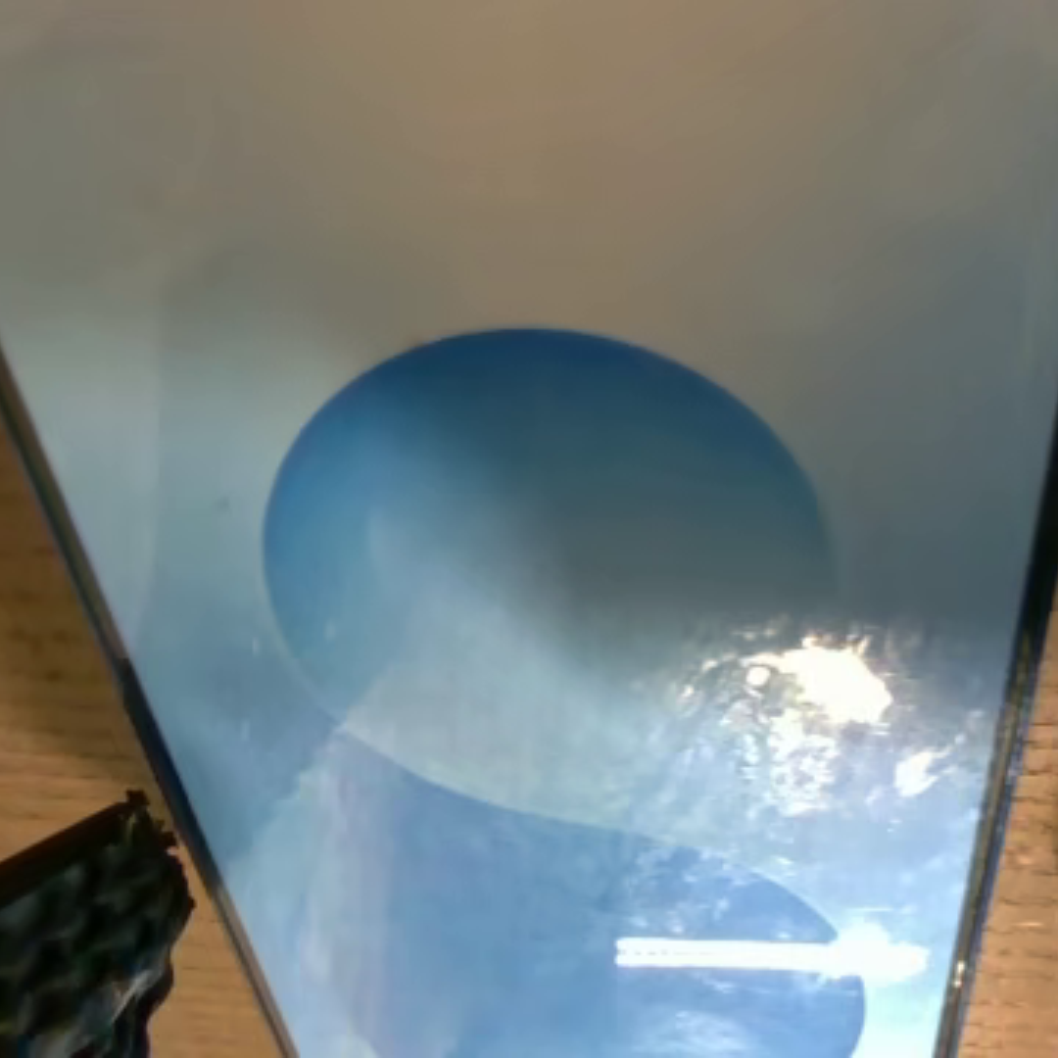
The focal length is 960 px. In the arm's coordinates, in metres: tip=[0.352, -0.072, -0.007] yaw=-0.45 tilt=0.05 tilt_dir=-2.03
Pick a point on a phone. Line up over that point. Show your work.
Phone: pixel (533, 321)
Spot straight below the gripper: (627, 860)
Error right in the image ≈ -0.008 m
Error up in the image ≈ 0.055 m
Image right, in the arm's axes = (cos(yaw), sin(yaw)) = (cos(-0.45), sin(-0.45)) = (0.900, -0.435)
Image up, in the arm's axes = (-sin(yaw), cos(yaw)) = (0.435, 0.900)
Move = error right · image right + error up · image up = -0.008 · (0.900, -0.435) + 0.055 · (0.435, 0.900) = (0.017, 0.053) m
Goal = tip + move = (0.352, -0.072) + (0.017, 0.053) = (0.369, -0.019) m
Distance to move = √(0.017² + 0.053²) = 0.056 m
Lined up before the move (within 0.02 m)? 0.056 ≥ 0.02, so no
